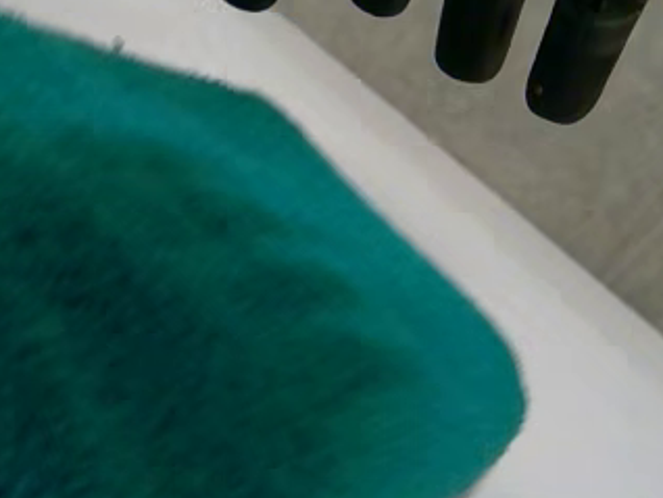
**Question:** 50 cm: is the spot at pixel (340, 59) farther than that from the camera?
**Answer:** Yes.

**Question:** Give me the range from the camera to the spot at pixel (484, 157). (Unit: centimetres)
**Answer:** Approx. 79.2 cm.

**Question:** Tell me the distance from the viewpoint to the spot at pixel (661, 471). (Unit: centimetres)
**Answer:** Approx. 40.5 cm.

**Question:** Can you see whether the spot at pixel (563, 486) or the spot at pixel (124, 11) is farther from the camera?
**Answer:** The spot at pixel (124, 11).

**Question:** Estimate how far from the lens the spot at pixel (486, 161) is. (Unit: centimetres)
**Answer:** Approx. 79.2 cm.

**Question:** In this photo, does the spot at pixel (144, 30) lie less than 33 cm from the point the shot was taken from?
**Answer:** No.

